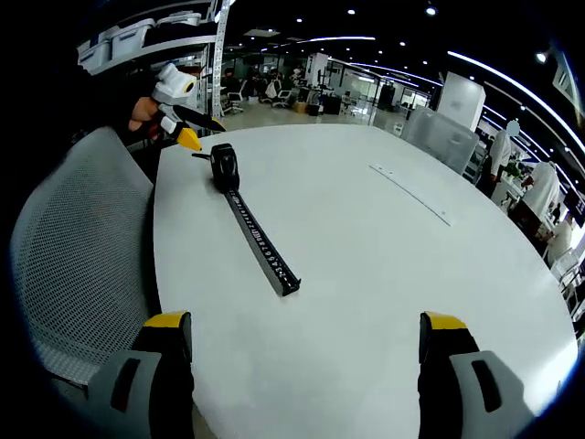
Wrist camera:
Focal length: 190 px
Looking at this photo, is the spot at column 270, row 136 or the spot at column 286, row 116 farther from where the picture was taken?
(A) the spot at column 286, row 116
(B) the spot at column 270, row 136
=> A
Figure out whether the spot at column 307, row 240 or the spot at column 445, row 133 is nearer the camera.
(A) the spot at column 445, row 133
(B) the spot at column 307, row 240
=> B
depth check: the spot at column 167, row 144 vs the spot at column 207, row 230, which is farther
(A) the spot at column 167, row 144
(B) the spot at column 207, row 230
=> A
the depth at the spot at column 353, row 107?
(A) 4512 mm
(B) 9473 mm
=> A
